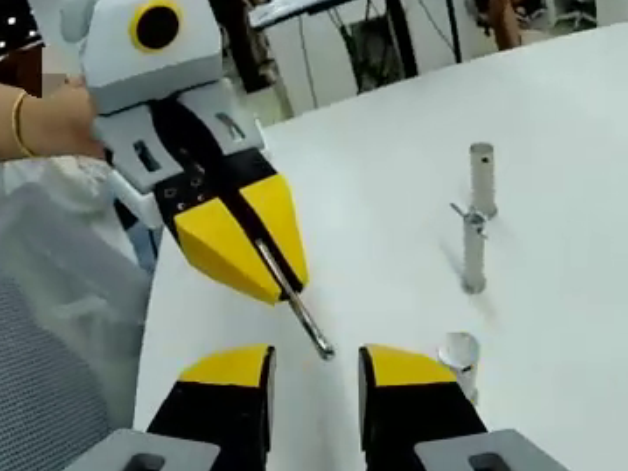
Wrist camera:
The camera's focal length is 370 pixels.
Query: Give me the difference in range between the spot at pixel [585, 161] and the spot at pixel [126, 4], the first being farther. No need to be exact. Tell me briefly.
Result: Roughly 16 cm farther from the camera.
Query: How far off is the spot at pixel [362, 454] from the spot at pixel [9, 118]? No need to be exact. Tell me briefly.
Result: 38 cm or so.
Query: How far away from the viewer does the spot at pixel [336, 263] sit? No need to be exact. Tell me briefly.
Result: Somewhere near 31 cm.
